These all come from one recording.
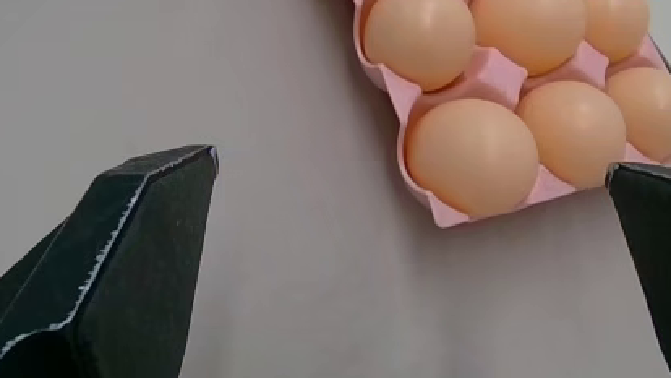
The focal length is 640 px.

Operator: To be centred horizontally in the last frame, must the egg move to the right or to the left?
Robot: left
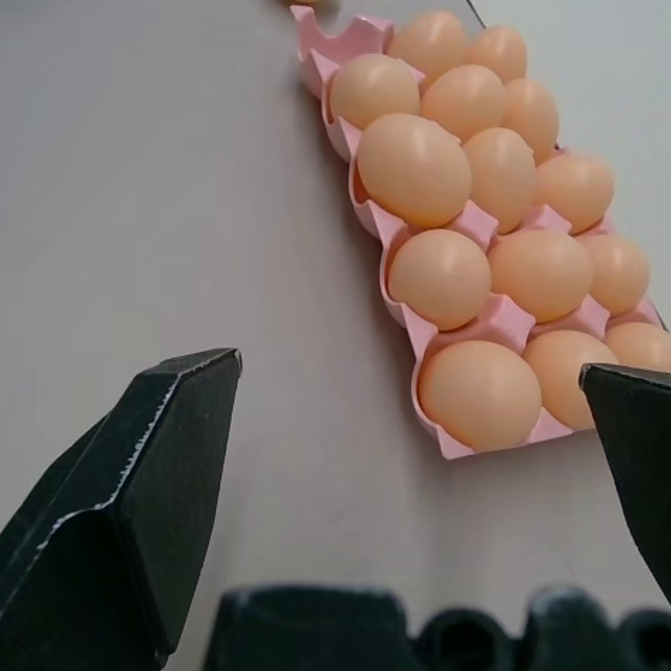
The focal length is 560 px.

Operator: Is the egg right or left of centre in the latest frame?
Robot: right
